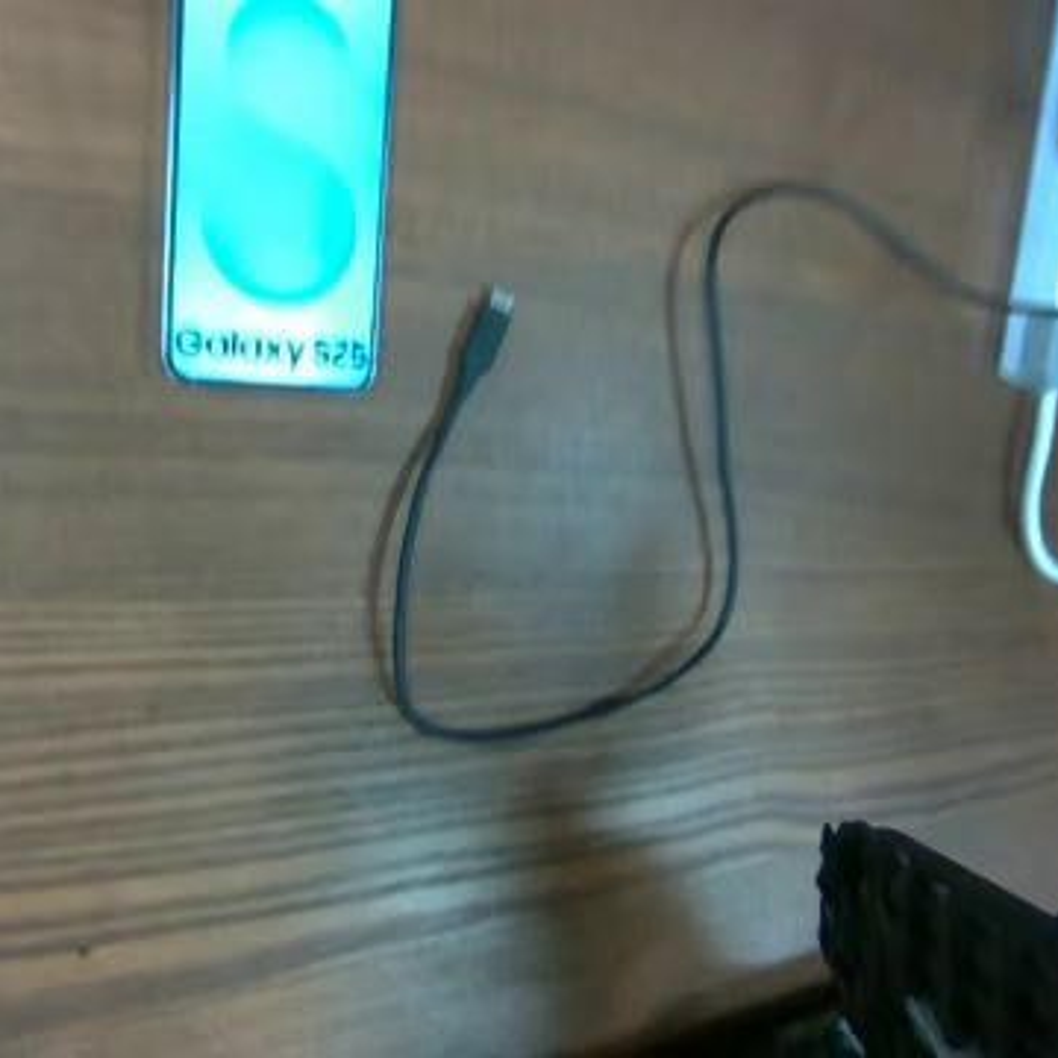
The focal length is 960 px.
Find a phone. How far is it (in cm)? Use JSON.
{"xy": [283, 60], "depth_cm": 29.0}
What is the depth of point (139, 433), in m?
0.297
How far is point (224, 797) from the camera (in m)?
0.329
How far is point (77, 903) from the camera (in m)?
0.311
